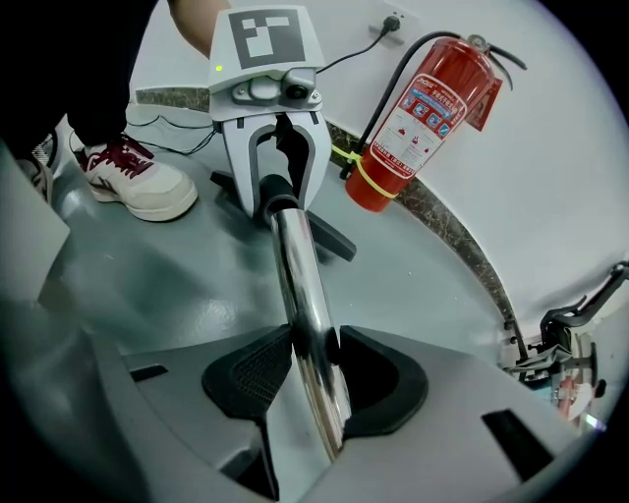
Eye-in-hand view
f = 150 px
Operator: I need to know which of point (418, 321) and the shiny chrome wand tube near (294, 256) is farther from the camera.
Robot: point (418, 321)
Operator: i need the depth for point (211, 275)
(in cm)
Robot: 17.7cm
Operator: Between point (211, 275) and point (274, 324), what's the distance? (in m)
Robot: 0.109m
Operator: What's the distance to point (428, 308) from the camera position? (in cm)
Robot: 29.6cm
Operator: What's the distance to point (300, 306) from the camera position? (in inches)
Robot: 3.8in
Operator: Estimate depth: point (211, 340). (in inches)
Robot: 5.7in
